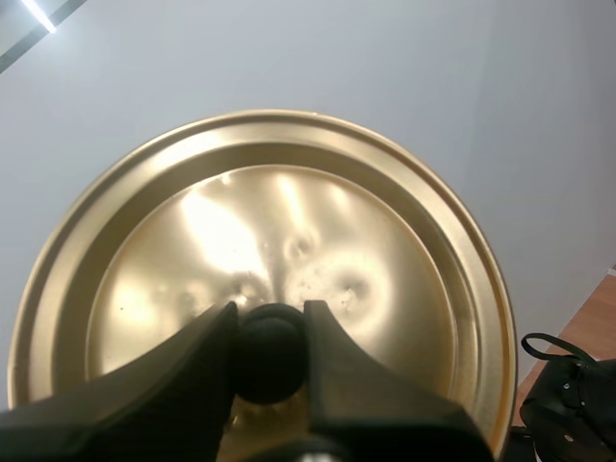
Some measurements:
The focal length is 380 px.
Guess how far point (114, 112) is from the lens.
354 millimetres
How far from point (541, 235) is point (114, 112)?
615 millimetres
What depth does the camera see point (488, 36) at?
502 millimetres
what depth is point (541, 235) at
594 millimetres
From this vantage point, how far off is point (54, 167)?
344 millimetres
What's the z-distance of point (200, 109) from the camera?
383 millimetres
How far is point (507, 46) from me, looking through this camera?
516 millimetres
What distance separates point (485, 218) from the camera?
550 millimetres
